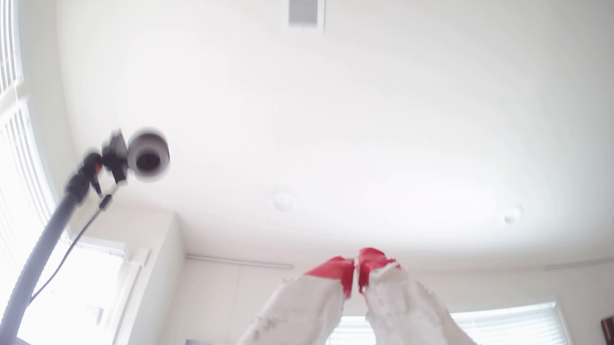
> Camera distance of the spot at pixel (602, 23) (cm)?
67.0cm
